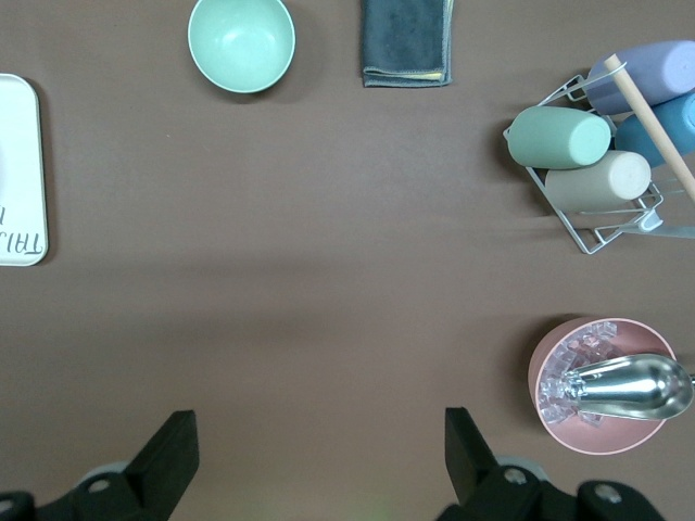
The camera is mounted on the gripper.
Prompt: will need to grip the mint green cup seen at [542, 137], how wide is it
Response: About 70 mm.

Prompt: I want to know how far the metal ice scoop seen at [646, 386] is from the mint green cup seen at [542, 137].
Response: About 364 mm.

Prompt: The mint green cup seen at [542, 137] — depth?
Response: About 500 mm.

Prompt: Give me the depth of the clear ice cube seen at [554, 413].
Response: About 612 mm.

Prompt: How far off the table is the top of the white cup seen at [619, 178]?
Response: About 155 mm.

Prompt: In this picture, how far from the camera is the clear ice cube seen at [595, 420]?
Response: About 621 mm.

